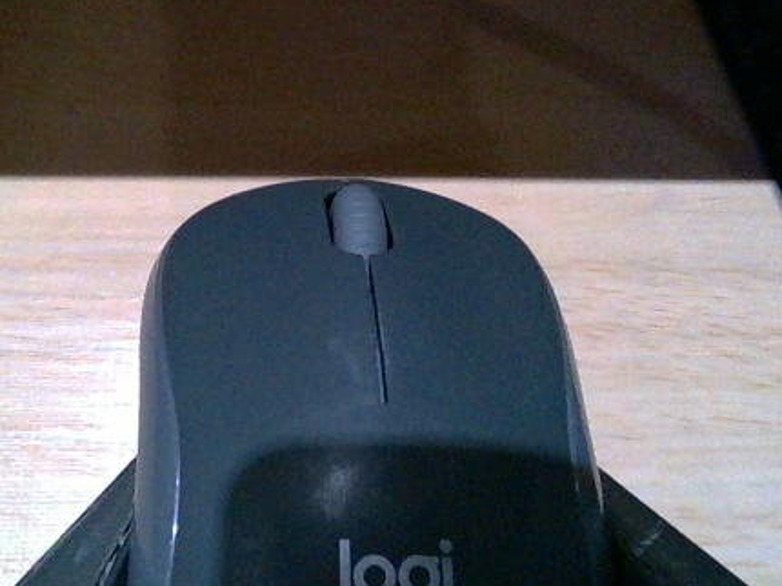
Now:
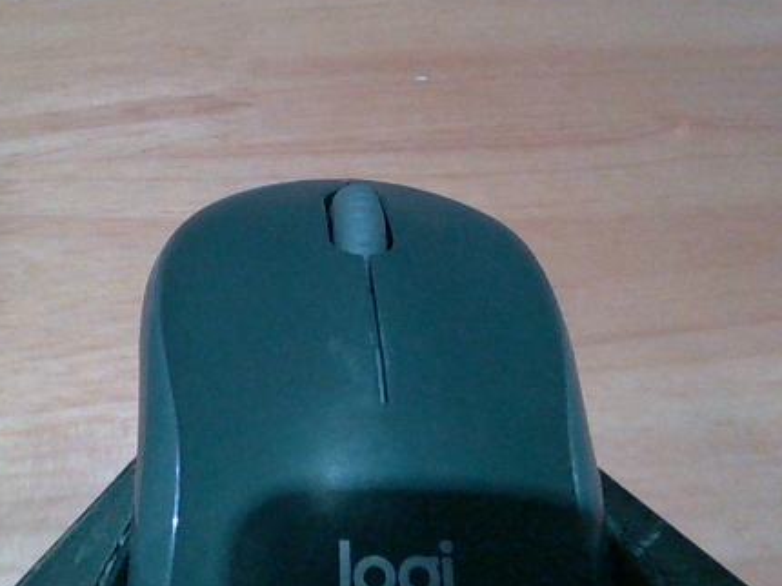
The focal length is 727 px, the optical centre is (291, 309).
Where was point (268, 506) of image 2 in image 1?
moved
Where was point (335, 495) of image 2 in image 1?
moved
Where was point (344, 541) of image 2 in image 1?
moved
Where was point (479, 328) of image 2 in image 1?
moved
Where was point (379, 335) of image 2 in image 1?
moved
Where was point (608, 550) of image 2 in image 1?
on the gripper
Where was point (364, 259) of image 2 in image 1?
moved
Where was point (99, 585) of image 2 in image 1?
on the gripper
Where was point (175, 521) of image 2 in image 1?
moved
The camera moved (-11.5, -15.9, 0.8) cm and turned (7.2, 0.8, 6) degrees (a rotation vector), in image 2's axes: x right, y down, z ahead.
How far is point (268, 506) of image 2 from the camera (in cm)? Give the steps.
Match in image 1: it moved, so can't triangulate
Depth ≈ 7.3 cm
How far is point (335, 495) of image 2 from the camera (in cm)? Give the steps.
Match in image 1: it moved, so can't triangulate
Depth ≈ 7.4 cm
